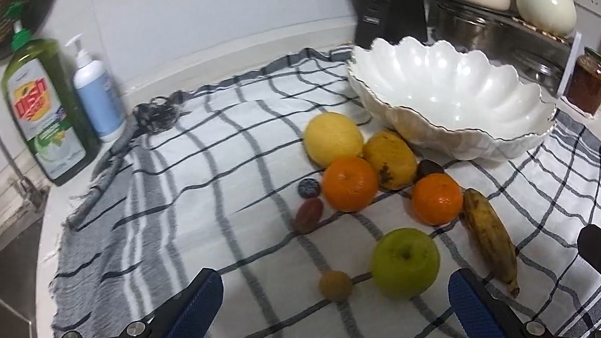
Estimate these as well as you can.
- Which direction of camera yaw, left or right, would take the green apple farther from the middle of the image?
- left
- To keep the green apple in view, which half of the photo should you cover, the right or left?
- left
